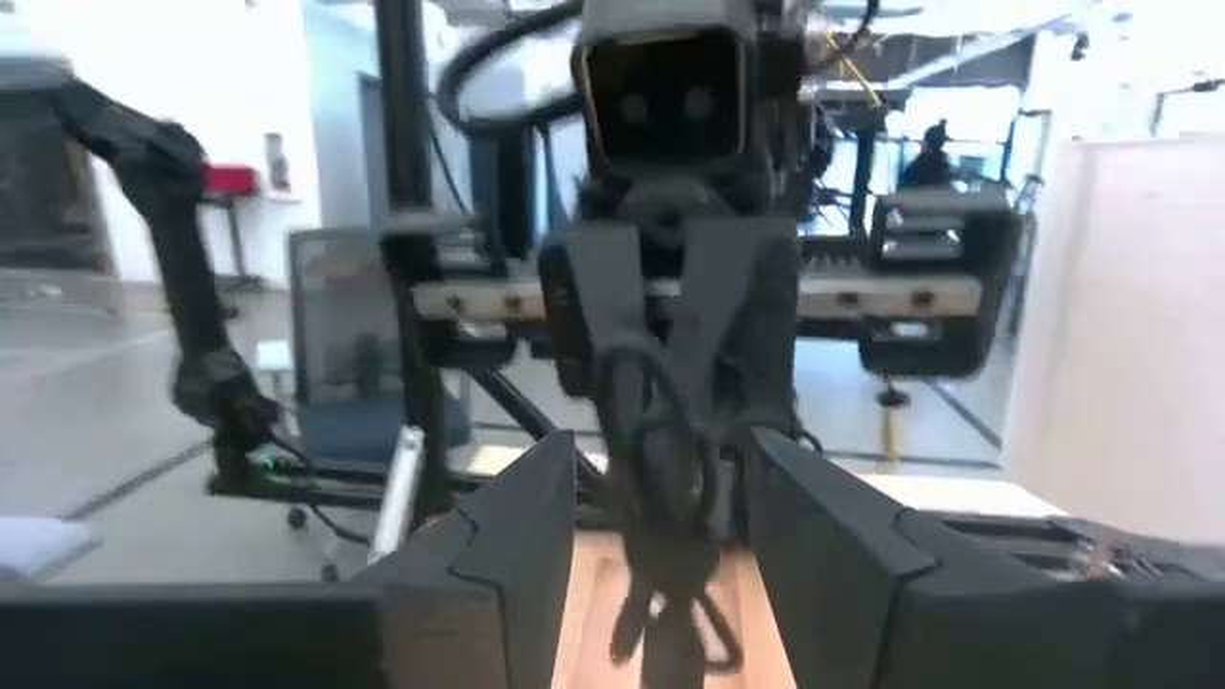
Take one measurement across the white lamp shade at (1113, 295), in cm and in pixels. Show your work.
Actual span ≈ 23.9 cm
Endpoints: (1113, 144), (1113, 525)
Span in the image = 525 - 144 = 381 px
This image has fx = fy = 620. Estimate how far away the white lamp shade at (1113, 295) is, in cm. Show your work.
Distance = focal length · actual span / span in the image = 620 · 23.9 / 381 = 38.9 cm
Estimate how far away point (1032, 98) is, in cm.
415.1
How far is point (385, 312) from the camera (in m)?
2.215
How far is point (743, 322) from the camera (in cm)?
16.1
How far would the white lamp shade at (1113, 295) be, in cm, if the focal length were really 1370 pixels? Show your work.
Distance = focal length · actual span / span in the image = 1370 · 23.9 / 381 = 85.9 cm
